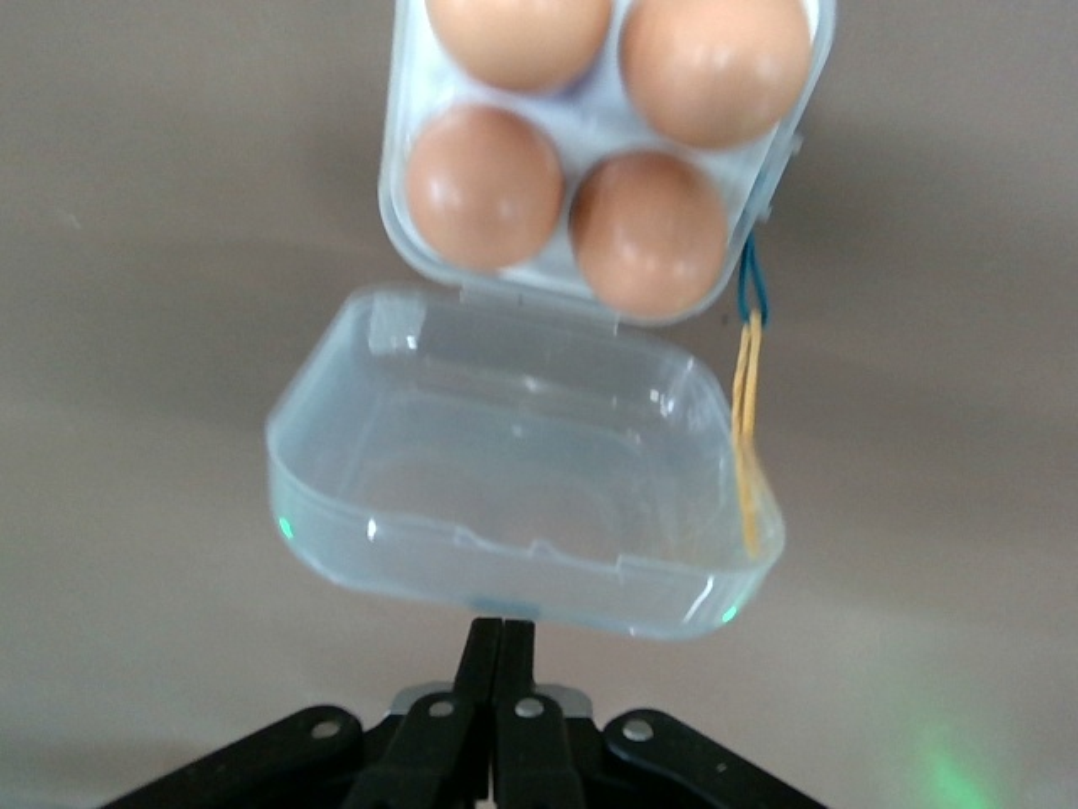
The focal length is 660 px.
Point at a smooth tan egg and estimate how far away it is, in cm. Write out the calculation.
Pixel: (522, 46)
Endpoints: (443, 46), (600, 46)
Apparent span = 600 - 443 = 157 px
Actual span ≈ 3.4 cm
Depth = focal length × actual span / apparent span = 660 × 3.4 / 157 = 14.3 cm
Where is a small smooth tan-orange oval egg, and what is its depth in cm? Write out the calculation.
Pixel: (713, 68)
Endpoints: (622, 74), (807, 74)
Apparent span = 807 - 622 = 185 px
Actual span ≈ 4.1 cm
Depth = focal length × actual span / apparent span = 660 × 4.1 / 185 = 14.6 cm
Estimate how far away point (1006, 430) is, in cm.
24.6
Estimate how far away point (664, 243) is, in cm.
16.5
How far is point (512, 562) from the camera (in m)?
0.143
